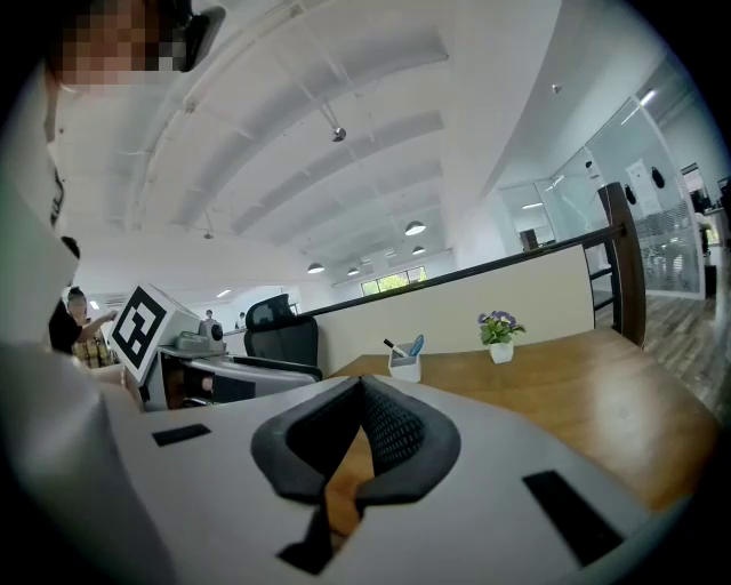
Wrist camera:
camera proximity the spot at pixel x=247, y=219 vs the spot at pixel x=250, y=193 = spot at pixel x=250, y=193
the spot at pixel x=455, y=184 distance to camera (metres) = 3.1
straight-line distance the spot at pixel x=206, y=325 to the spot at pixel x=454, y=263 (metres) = 5.7
